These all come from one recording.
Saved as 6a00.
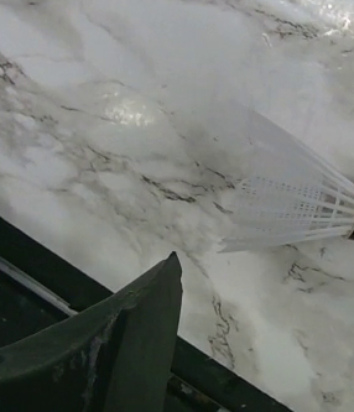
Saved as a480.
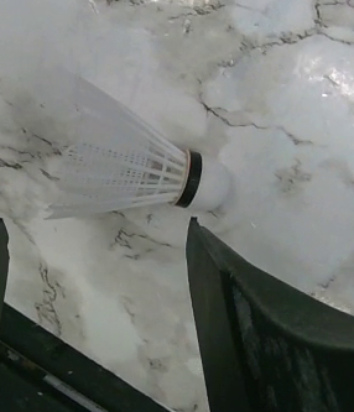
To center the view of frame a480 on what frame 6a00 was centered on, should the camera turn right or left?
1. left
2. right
1. left
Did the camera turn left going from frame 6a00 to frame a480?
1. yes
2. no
2. no
